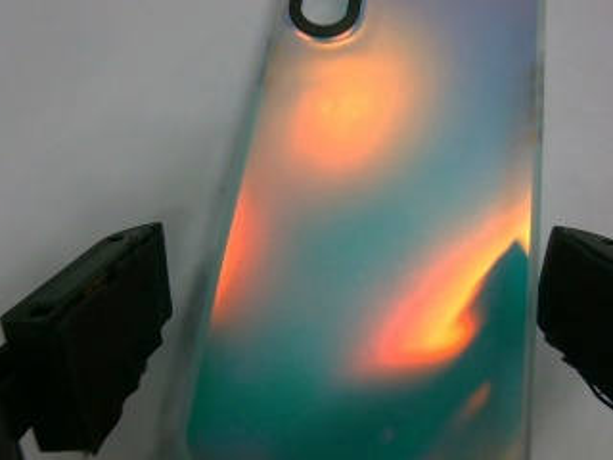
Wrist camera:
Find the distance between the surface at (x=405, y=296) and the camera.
94 millimeters.
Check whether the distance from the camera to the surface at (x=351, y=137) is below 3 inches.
No.
